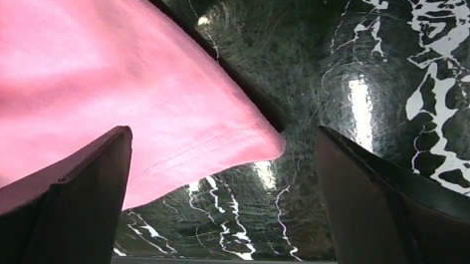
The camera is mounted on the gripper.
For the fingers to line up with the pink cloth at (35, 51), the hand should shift 8.2cm to the left.
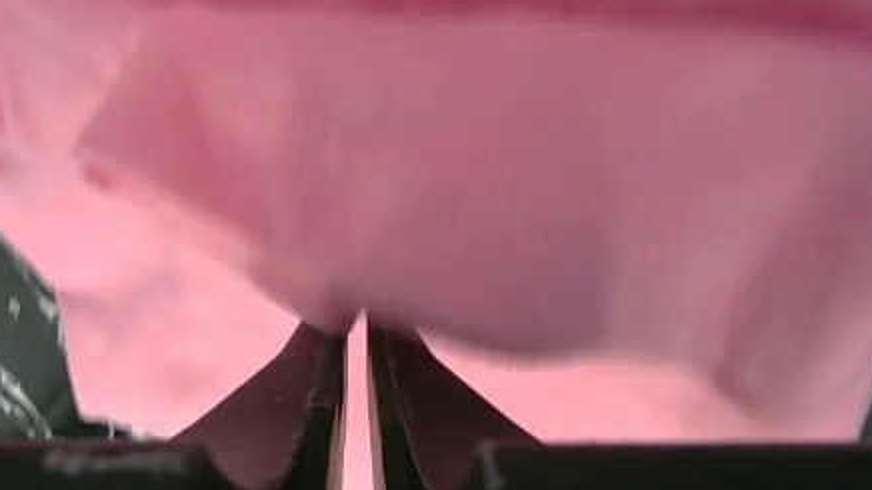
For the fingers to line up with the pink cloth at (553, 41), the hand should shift 2.9cm to the right.
